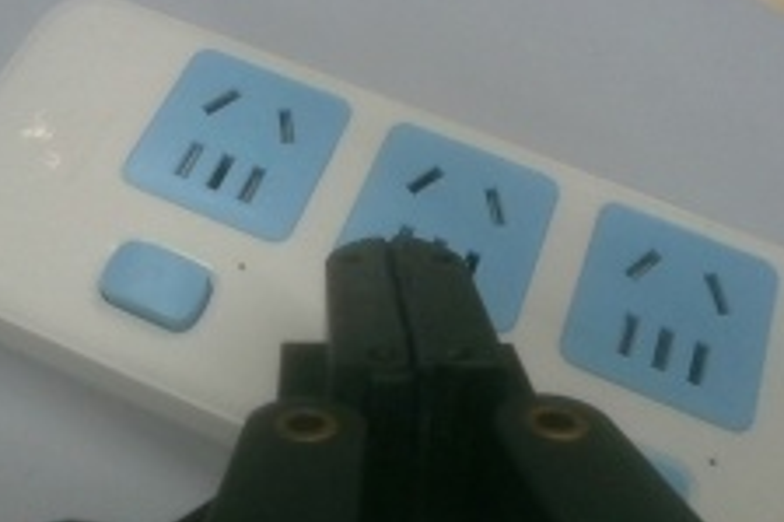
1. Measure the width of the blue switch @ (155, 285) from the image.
0.5 in
